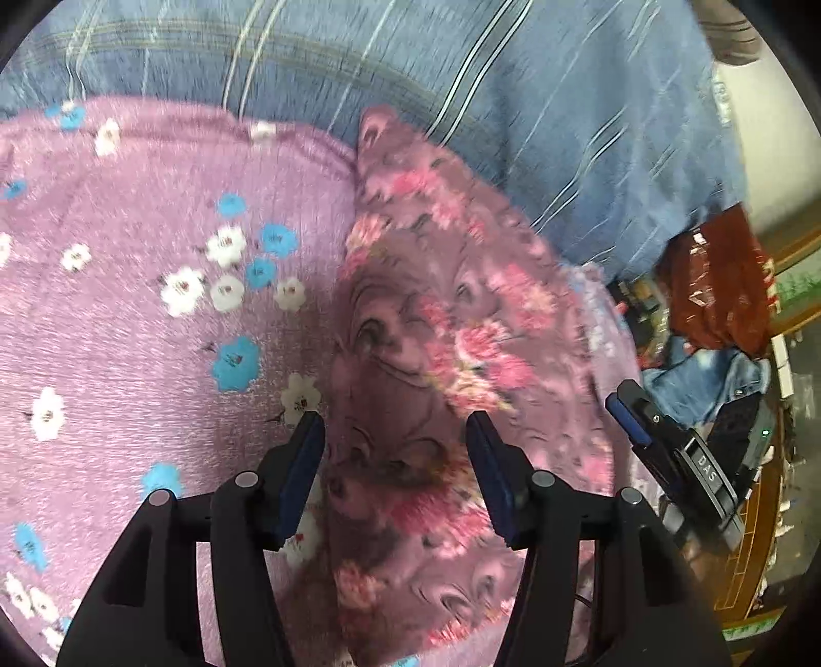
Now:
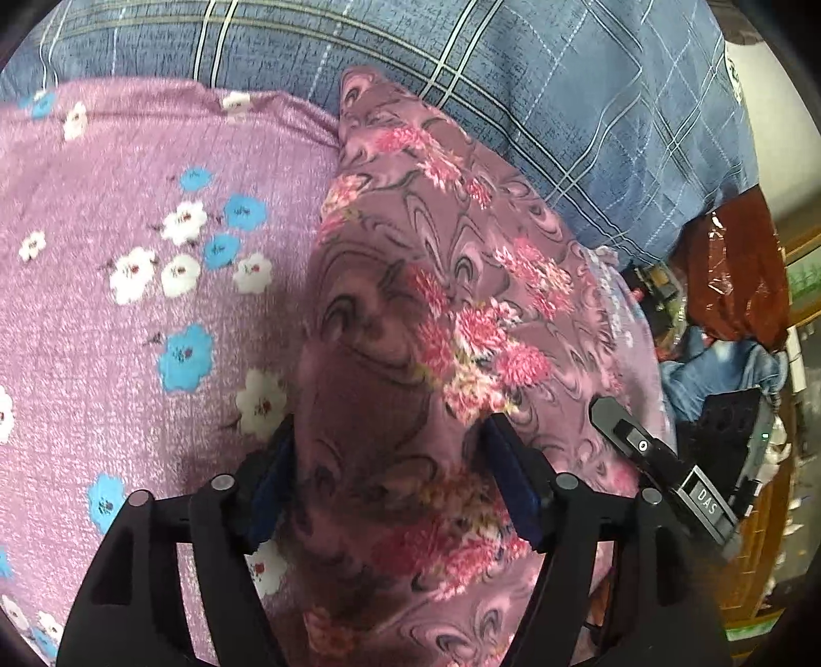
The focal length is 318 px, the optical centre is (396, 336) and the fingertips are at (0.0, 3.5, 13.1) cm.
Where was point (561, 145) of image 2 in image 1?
[550, 175]
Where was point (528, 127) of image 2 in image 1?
[521, 160]
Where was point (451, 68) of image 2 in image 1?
[455, 108]
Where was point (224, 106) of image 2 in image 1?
[252, 136]
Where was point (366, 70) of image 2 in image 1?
[382, 111]
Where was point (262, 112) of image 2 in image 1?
[286, 142]
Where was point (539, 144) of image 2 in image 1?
[530, 175]
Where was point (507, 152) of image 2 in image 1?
[501, 182]
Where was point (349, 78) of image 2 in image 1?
[367, 118]
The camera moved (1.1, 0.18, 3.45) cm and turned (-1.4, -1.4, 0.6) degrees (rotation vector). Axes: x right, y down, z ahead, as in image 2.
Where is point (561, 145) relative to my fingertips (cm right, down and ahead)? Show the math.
Same point in image 1: (550, 175)
Lens distortion: too large to triangulate
Estimated depth ≈ 20.9 cm
Right of the camera ≈ 14.1 cm
Down from the camera ≈ -16.3 cm
Offset = (right, down, depth) - fingertips = (14.1, -16.3, 20.9) - (0.0, 3.5, 13.1) = (14.1, -19.8, 7.8) cm
Between the fingers? no
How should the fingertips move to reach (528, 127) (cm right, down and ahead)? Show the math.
Same point in image 1: (521, 160)
Lens distortion: too large to triangulate
Estimated depth ≈ 19.6 cm
Right of the camera ≈ 10.5 cm
Down from the camera ≈ -16.6 cm
Offset = (right, down, depth) - fingertips = (10.5, -16.6, 19.6) - (0.0, 3.5, 13.1) = (10.5, -20.1, 6.5) cm
Between the fingers? no
